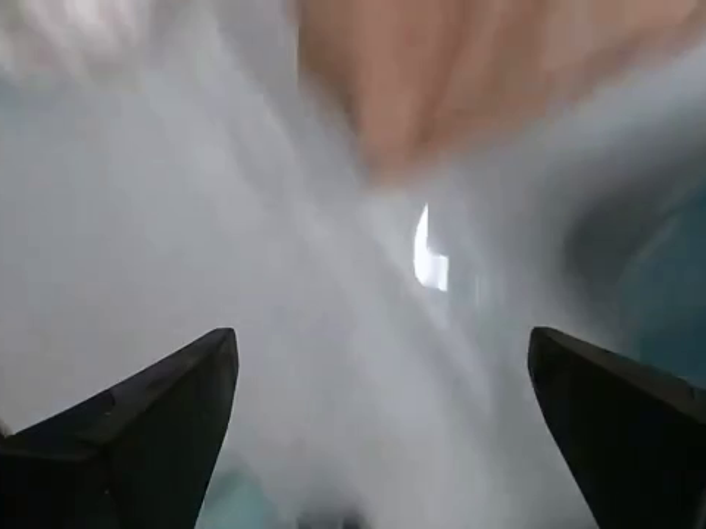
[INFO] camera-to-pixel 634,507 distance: 0.075 m.
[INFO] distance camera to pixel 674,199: 0.304 m.
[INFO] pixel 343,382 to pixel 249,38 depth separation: 0.062 m.
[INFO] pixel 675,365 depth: 0.329 m.
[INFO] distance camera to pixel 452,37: 0.255 m.
